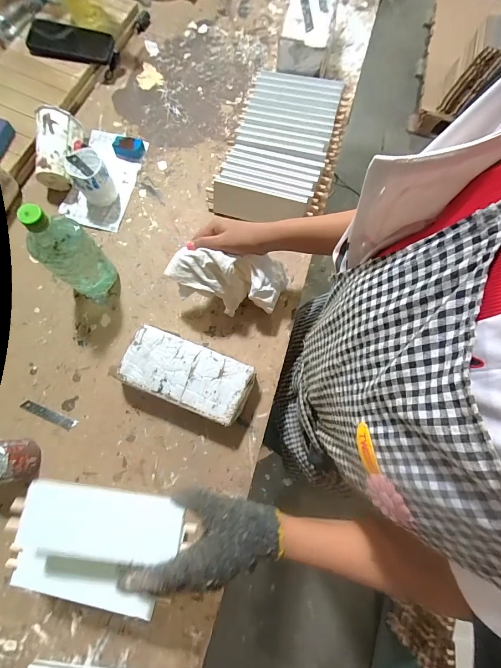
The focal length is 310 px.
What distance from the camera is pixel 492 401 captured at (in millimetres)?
175

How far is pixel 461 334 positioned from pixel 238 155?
57.2 centimetres

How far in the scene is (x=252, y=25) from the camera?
0.848 meters

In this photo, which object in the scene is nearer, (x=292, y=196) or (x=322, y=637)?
(x=292, y=196)

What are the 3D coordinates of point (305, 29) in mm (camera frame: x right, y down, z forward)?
(114, -637, 657)

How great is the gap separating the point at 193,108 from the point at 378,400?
816 mm

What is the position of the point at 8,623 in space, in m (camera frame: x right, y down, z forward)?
(-0.354, 0.424, 0.459)

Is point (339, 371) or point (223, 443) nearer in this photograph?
point (339, 371)

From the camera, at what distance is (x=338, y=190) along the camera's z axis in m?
1.612

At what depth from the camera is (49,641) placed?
0.451 meters

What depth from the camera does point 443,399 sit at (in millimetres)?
192

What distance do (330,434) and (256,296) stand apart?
0.801 ft

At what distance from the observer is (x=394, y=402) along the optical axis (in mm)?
229

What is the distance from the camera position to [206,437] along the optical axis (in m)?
0.524

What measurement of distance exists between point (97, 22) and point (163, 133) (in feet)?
1.105

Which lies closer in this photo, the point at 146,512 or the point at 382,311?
the point at 382,311

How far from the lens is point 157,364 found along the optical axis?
0.499 metres

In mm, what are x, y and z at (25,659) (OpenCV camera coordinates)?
(-319, 463, 446)

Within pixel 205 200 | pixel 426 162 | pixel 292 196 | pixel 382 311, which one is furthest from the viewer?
pixel 205 200

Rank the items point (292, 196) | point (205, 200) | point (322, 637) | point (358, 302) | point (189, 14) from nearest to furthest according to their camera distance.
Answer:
point (358, 302), point (292, 196), point (205, 200), point (189, 14), point (322, 637)

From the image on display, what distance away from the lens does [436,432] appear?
0.193 meters

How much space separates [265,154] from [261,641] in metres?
1.501

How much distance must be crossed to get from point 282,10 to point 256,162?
1.954ft
